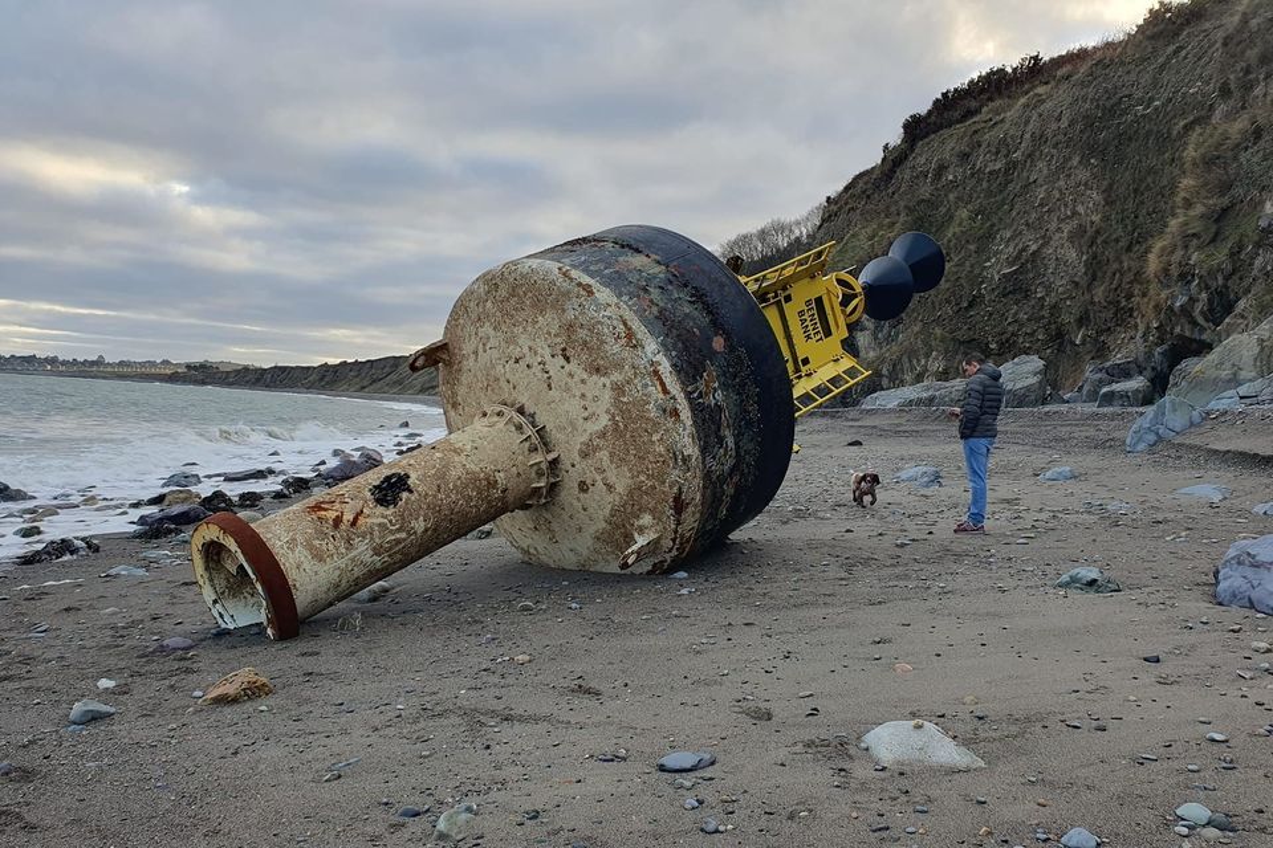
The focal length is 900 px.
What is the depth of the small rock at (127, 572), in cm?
596.5
